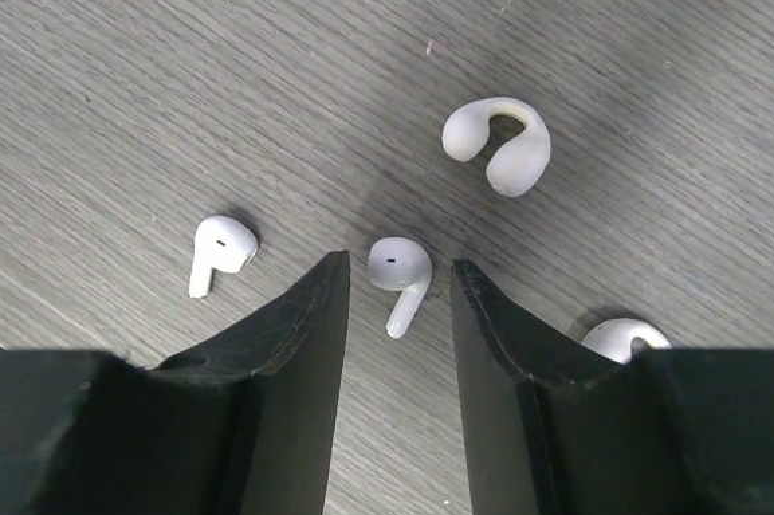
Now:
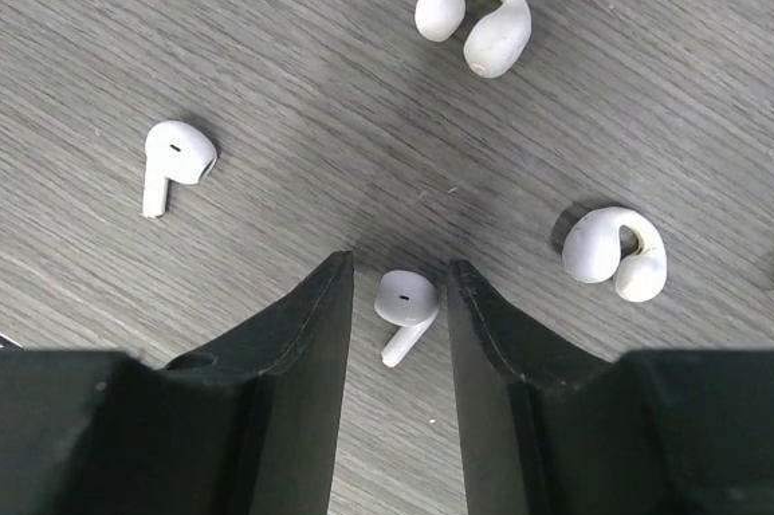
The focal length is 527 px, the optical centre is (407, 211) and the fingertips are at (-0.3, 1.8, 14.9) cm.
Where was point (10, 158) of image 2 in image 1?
[77, 235]
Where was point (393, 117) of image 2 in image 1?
[420, 221]
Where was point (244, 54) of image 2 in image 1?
[286, 157]
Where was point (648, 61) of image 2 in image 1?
[664, 183]
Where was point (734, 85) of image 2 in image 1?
[749, 210]
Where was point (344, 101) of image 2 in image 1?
[375, 204]
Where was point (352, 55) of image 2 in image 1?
[384, 164]
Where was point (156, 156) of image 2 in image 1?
[203, 248]
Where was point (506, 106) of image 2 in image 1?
[526, 218]
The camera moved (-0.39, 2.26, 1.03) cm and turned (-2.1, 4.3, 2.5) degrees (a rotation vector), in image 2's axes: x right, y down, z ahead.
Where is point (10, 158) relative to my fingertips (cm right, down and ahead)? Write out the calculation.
Match in image 1: (77, 235)
Lens distortion: small
With the camera's turn undone = (77, 235) rotated by (2.1, -4.3, -2.5) degrees = (21, 232)
Disparity in y = 232 - 158 = 74 px
Pixels from centre = 232 - 211 = 21 px
Depth = (focal length × move down - pixels from centre × move ahead) / disparity = (527 × 2.26 - 21 × 1.03) / 74 = (1191.02 - 21.63) / 74 = 1169.39 / 74 = 15.8 cm
Right of the camera ≈ -12.1 cm
Down from the camera ≈ -1.6 cm
From the fingertips = (right, down, depth) - fingertips = (-12.1, -1.6, 15.8) - (-0.3, 1.8, 14.9) = (-11.8, -3.4, 0.9) cm
Between the fingers? no
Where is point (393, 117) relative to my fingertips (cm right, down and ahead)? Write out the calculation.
Match in image 1: (420, 221)
Lens distortion: small
With the camera's turn undone = (420, 221) rotated by (2.1, -4.3, -2.5) degrees = (380, 202)
Disparity in y = 202 - 117 = 85 px
Pixels from centre = 202 - 211 = -9 px
Depth = (focal length × move down - pixels from centre × move ahead) / disparity = (527 × 2.26 - (-9) × 1.03) / 85 = (1191.02 - (-9.27)) / 85 = 1200.29 / 85 = 14.1 cm
Right of the camera = (x - centre x) × depth / focal length = (393 - 407) × 14.1 / 527 = -0.4 cm
Down from the camera = (y - centre y) × depth / focal length = (117 - 211) × 14.1 / 527 = -2.5 cm
From the fingertips = (right, down, depth) - fingertips = (-0.4, -2.5, 14.1) - (-0.3, 1.8, 14.9) = (-0.1, -4.3, -0.8) cm
Between the fingers? no
